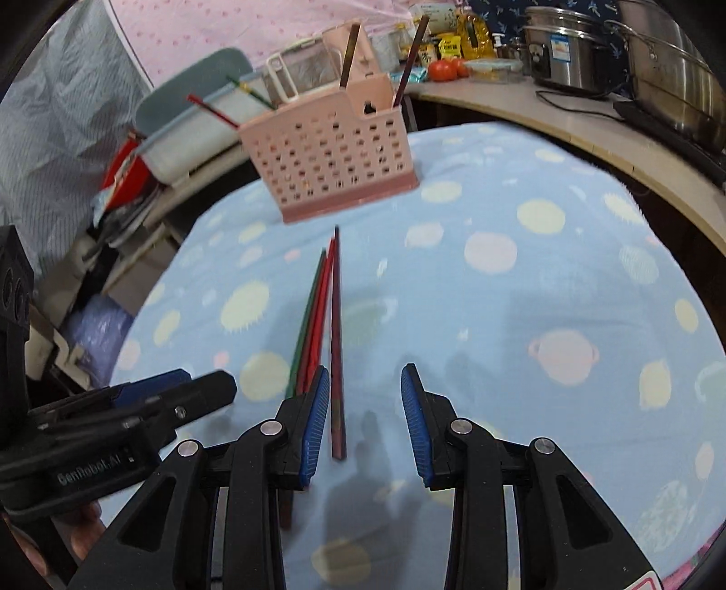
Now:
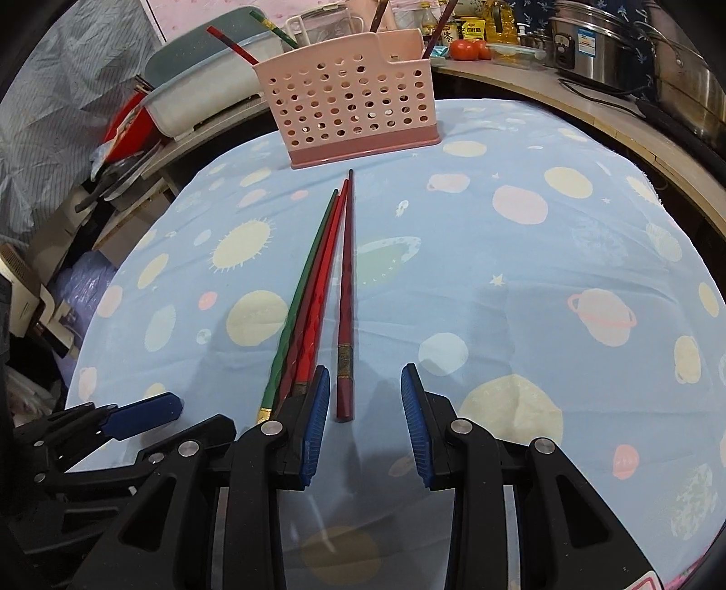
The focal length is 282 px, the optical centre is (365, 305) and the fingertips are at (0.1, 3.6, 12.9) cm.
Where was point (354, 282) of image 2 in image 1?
[341, 345]
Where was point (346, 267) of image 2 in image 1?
[335, 334]
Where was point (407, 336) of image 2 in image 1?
[388, 392]
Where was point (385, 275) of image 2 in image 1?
[368, 337]
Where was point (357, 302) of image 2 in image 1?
[345, 362]
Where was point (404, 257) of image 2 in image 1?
[383, 319]
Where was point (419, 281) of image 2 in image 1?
[396, 341]
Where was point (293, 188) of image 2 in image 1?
[286, 246]
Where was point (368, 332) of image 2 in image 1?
[355, 389]
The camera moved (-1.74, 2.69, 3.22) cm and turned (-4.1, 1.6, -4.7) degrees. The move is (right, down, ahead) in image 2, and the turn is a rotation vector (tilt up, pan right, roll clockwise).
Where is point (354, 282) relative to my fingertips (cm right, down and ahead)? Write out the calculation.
In image 1: (341, 345)
Lens distortion: small
With the camera's turn undone = (341, 345) rotated by (4.1, -1.6, 4.7) degrees = (331, 322)
Disparity in y = 322 − 282 = 40 px
Pixels from centre = 322 − 305 = 17 px
Depth = (focal length × move down − pixels from centre × move ahead) / disparity = (282 × 2.69 − 17 × 3.22) / 40 = (758.58 − 54.74) / 40 = 703.84 / 40 = 17.6 cm
Right of the camera = (x − centre x) × depth / focal length = (354 − 365) × 17.6 / 282 = -0.7 cm
Down from the camera = (y − centre y) × depth / focal length = (282 − 305) × 17.6 / 282 = -1.4 cm
Offset = (right, down, depth) − fingertips = (-0.7, -1.4, 17.6) − (0.1, 3.6, 12.9) = (-0.8, -5.0, 4.7) cm
Between the fingers? no
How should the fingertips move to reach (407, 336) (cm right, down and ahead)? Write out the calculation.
In image 1: (388, 392)
Lens distortion: small
With the camera's turn undone = (388, 392) rotated by (4.1, -1.6, 4.7) degrees = (373, 371)
Disparity in y = 371 − 336 = 35 px
Pixels from centre = 371 − 305 = 66 px
Depth = (focal length × move down − pixels from centre × move ahead) / disparity = (282 × 2.69 − 66 × 3.22) / 35 = (758.58 − 212.52) / 35 = 546.06 / 35 = 15.6 cm
Right of the camera = (x − centre x) × depth / focal length = (407 − 365) × 15.6 / 282 = 2.3 cm
Down from the camera = (y − centre y) × depth / focal length = (336 − 305) × 15.6 / 282 = 1.7 cm
Offset = (right, down, depth) − fingertips = (2.3, 1.7, 15.6) − (0.1, 3.6, 12.9) = (2.2, -1.9, 2.7) cm
Between the fingers? no
